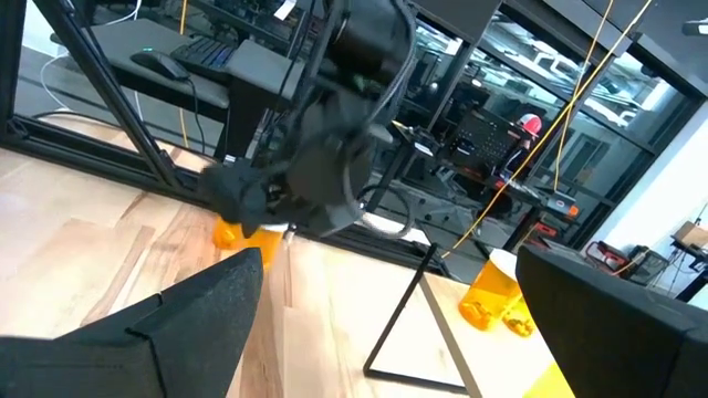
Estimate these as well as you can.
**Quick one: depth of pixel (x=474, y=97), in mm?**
3662

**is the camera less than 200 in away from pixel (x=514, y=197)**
yes

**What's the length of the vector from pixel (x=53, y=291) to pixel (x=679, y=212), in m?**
5.351

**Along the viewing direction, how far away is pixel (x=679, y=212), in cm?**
400.3

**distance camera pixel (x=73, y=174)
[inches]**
18.7

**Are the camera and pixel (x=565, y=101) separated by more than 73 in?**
yes

